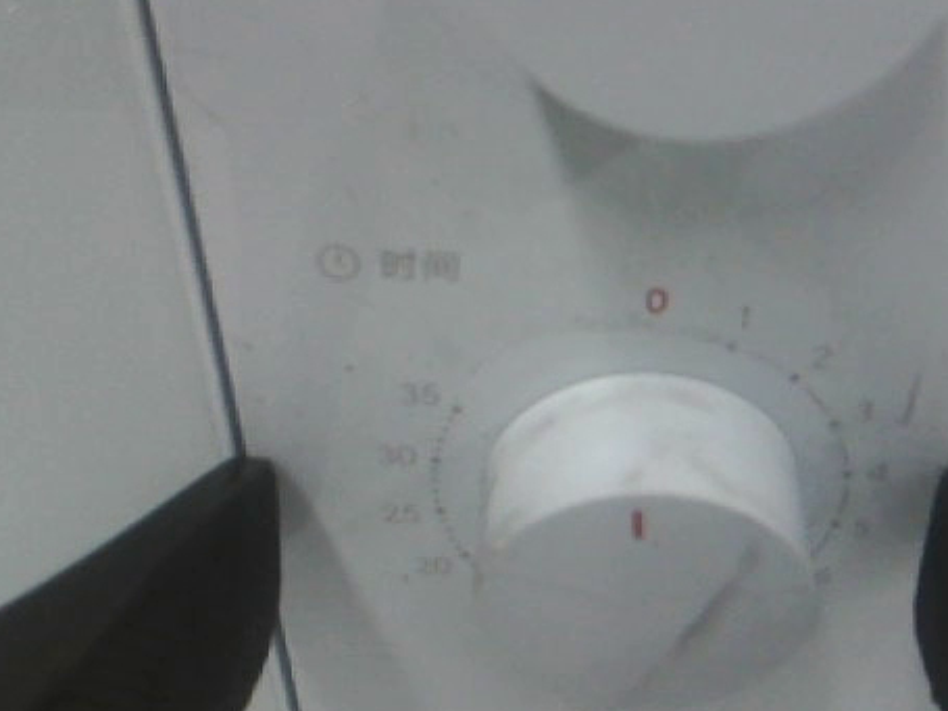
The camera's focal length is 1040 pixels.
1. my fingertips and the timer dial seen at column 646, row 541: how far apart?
0.019 m
